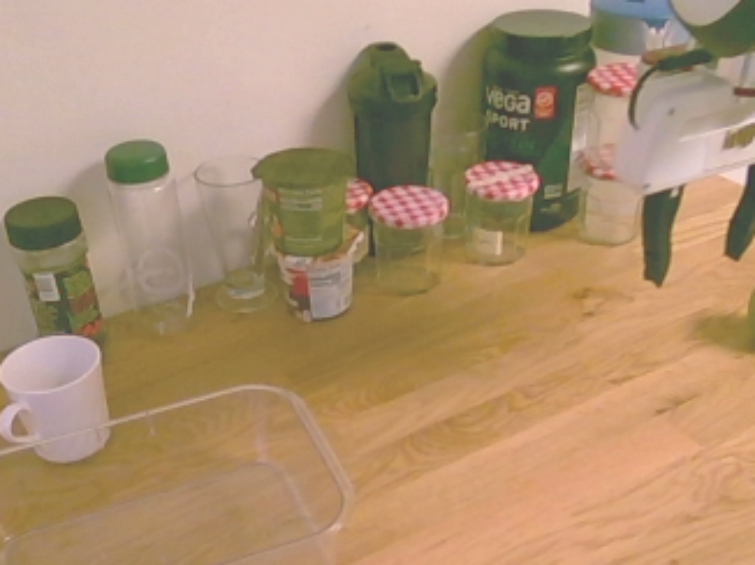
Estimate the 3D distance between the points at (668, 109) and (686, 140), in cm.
3.6
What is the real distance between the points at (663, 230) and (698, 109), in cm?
10.1
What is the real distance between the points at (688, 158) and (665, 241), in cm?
7.4
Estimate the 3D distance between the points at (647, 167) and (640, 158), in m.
0.010
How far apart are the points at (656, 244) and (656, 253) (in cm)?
0.9
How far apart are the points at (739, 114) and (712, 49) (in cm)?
15.5
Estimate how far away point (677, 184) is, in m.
0.692
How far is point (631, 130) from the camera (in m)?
0.657
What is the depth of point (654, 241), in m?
0.734
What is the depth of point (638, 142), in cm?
65.3
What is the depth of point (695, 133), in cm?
66.1
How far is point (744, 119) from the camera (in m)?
0.676
